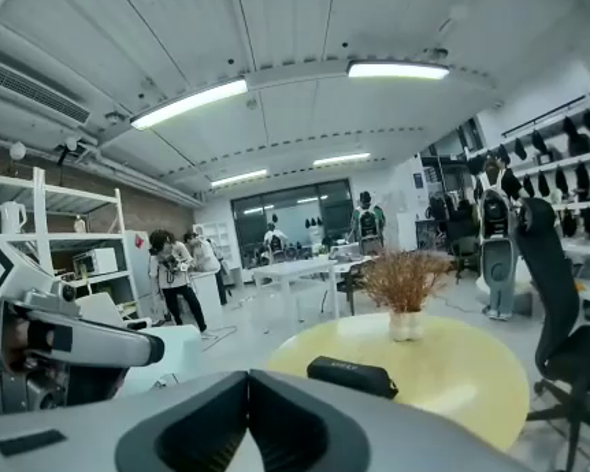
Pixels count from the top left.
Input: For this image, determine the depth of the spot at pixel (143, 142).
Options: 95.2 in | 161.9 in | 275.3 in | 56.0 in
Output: 95.2 in
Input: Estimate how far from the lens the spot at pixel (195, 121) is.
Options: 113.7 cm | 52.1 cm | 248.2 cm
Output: 248.2 cm
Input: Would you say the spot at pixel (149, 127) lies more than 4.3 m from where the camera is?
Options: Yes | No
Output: No
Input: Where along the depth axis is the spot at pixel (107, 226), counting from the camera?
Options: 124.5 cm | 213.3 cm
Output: 213.3 cm
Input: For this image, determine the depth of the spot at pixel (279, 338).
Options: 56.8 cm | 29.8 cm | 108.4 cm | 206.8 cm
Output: 206.8 cm
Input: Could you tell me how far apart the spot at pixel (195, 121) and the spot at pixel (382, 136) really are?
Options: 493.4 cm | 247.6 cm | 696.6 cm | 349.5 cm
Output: 349.5 cm
